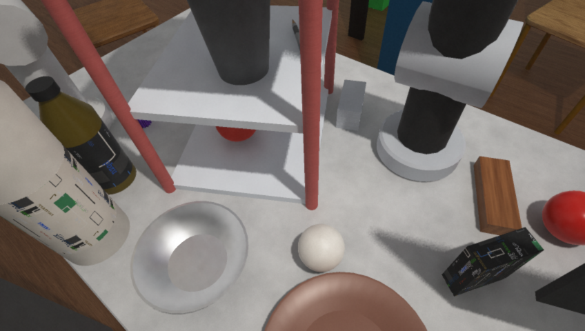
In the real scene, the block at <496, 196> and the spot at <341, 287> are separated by 24.3 centimeters, point to point.
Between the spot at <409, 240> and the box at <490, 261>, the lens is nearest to the box at <490, 261>.
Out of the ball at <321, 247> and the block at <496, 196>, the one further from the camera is the block.
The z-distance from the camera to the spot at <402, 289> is 39.3 centimeters.
